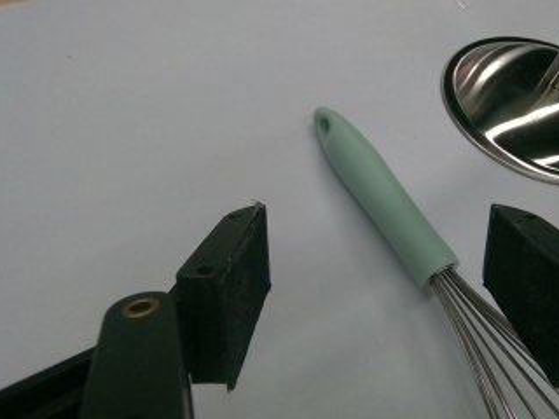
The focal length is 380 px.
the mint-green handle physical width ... 2.2 cm
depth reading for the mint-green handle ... 17.6 cm
